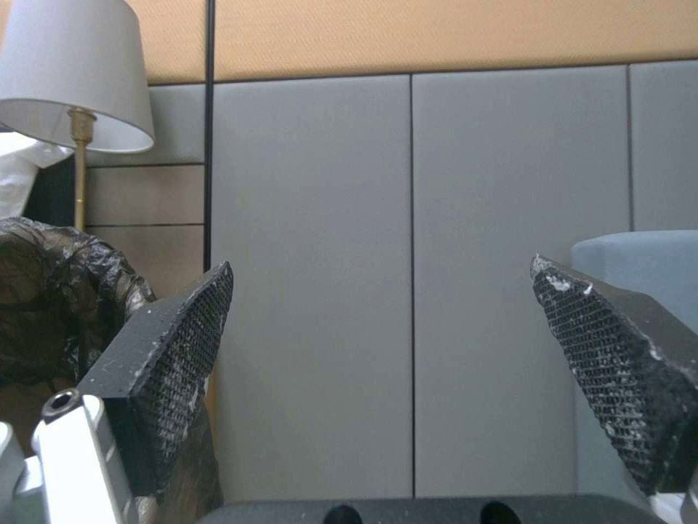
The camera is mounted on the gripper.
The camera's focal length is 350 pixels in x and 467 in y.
**Question:** Say whether point 313,46 is located less than 50 centimeters from the camera that shot this. True or false?
**Answer:** false

**Question:** What's the camera depth reading for point 512,399?
**Answer:** approximately 84.3 centimeters

**Question:** Report the depth value at point 178,172.
**Answer:** approximately 85.0 centimeters

**Question:** How far apart are point 517,243 and point 512,399 in real space, point to point?
**Answer:** approximately 28.4 centimeters

**Question:** I'd like to know the distance between point 298,343 and point 313,46.
**Answer:** approximately 52.7 centimeters

**Question:** Please tell me the depth of point 203,156 as seen from the camera.
**Answer:** approximately 83.9 centimeters

**Question:** What's the distance to point 517,243 from the camera position?
**Answer:** approximately 79.4 centimeters

